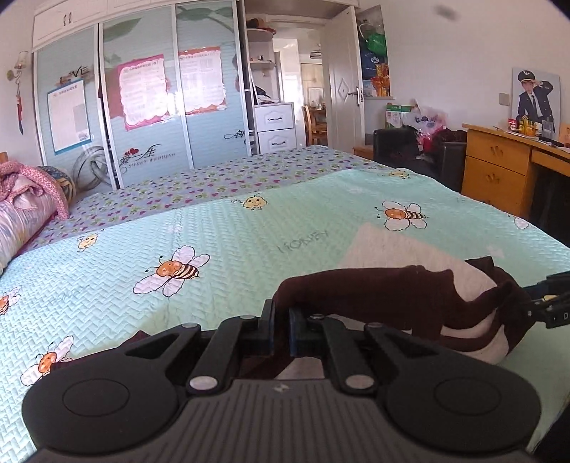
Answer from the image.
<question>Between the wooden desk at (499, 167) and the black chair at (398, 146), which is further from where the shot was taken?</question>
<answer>The black chair.</answer>
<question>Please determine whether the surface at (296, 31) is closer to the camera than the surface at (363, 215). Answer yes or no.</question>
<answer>No.</answer>
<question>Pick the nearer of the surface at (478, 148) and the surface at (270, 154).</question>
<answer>The surface at (478, 148).</answer>
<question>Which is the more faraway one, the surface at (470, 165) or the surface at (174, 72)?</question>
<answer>The surface at (174, 72).</answer>
